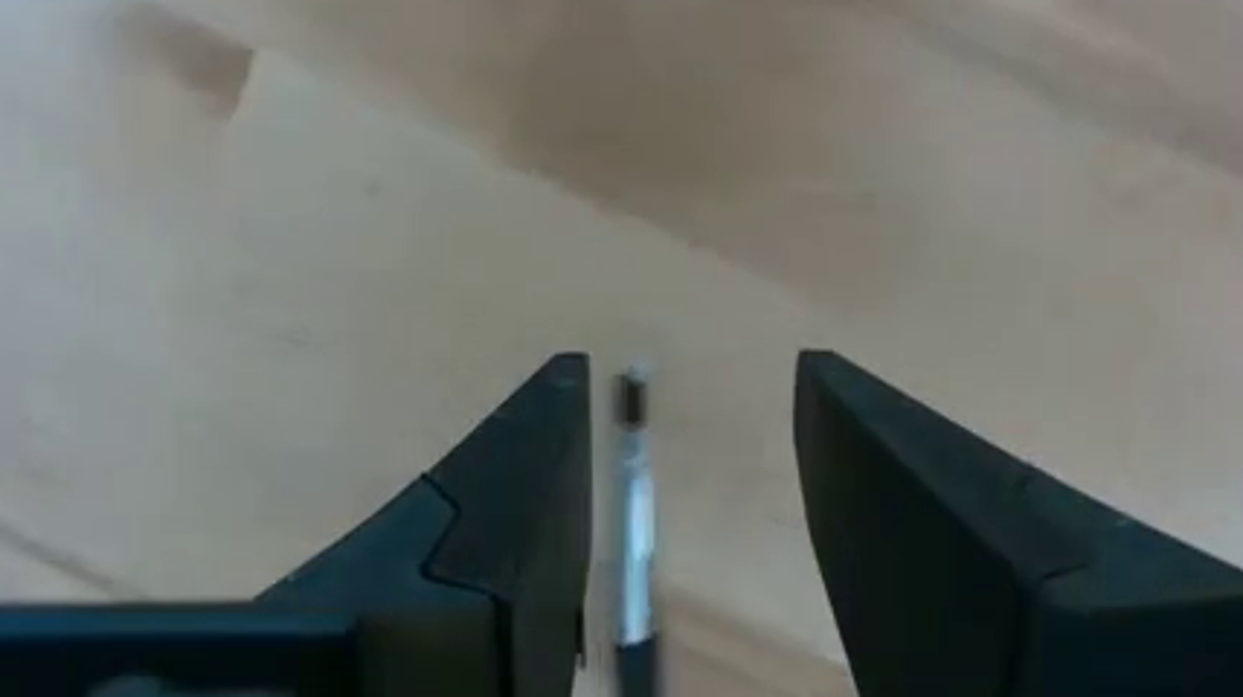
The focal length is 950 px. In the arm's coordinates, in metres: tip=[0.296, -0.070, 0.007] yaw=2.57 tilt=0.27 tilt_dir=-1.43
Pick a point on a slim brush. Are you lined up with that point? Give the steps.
Slim brush: at (631, 570)
Going straight down, the gripper lands at: (723, 355)
Offset right in the image ~ -0.012 m
Offset up in the image ~ -0.033 m
Image right, in the arm's axes = (cos(yaw), sin(yaw)) = (cos(2.57), sin(2.57)) = (-0.841, 0.541)
Image up, in the arm's axes = (-sin(yaw), cos(yaw)) = (-0.541, -0.841)
Move = offset right * image right + offset up * image up = -0.012 * (-0.841, 0.541) + (-0.033) * (-0.541, -0.841) = (0.028, 0.021) m
Target = tip + move = (0.296, -0.070) + (0.028, 0.021) = (0.324, -0.049) m
Length of the move = sqrt(0.028**2 + 0.021**2) = 0.035 m
Lined up (within 0.02 m)? 0.035 >= 0.02, so no
